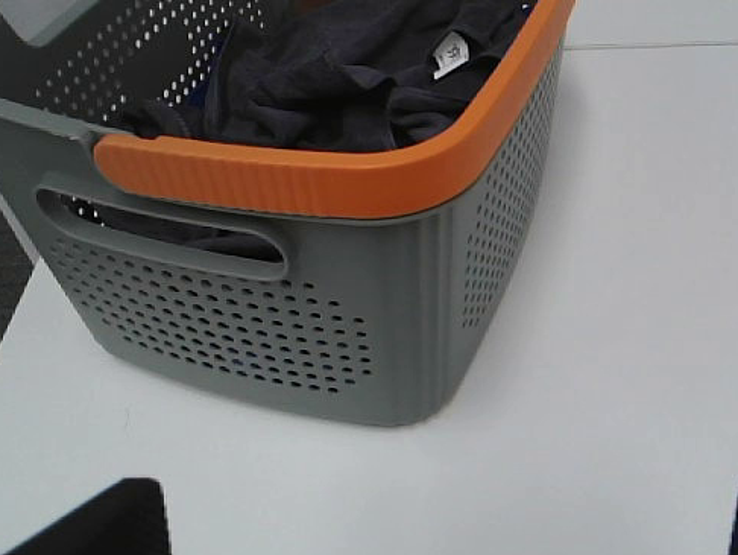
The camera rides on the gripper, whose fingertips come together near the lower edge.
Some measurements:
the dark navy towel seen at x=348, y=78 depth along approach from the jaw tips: 41.0 centimetres
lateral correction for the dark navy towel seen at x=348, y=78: Left
